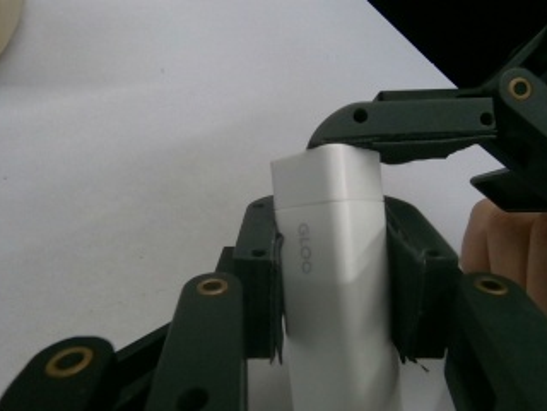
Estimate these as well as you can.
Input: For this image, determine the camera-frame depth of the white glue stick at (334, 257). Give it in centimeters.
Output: 8.2 centimeters
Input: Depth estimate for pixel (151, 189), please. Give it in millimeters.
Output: 174 millimeters
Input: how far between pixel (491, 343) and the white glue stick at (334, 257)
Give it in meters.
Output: 0.035 meters
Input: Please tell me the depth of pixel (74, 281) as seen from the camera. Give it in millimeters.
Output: 139 millimeters
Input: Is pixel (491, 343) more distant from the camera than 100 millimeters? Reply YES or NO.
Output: NO
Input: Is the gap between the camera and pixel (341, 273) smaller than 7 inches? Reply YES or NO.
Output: YES
